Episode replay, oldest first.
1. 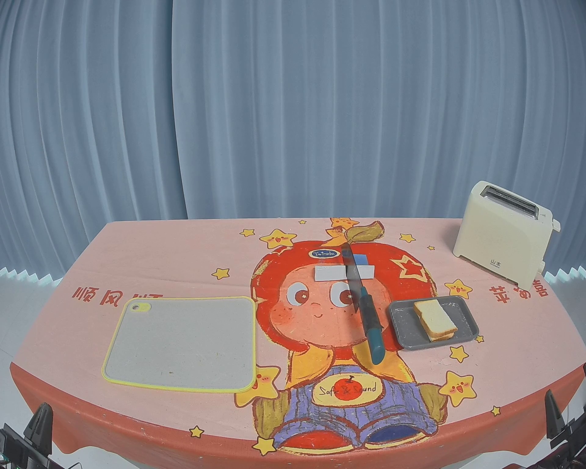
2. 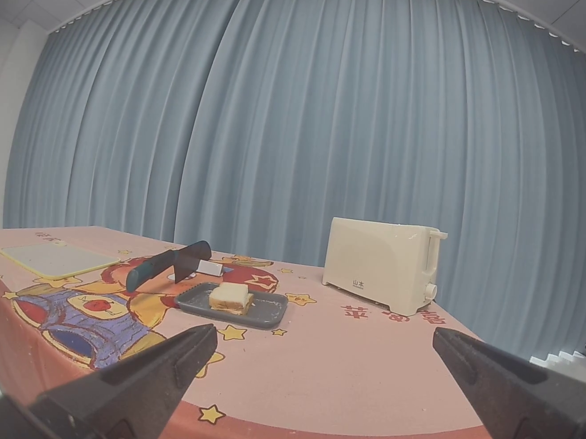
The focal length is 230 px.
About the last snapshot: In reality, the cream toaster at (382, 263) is 15 cm wide.
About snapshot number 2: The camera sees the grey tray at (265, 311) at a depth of 32 cm.
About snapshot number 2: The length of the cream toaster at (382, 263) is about 23 cm.
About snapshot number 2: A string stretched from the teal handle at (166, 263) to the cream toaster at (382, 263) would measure 36 cm.
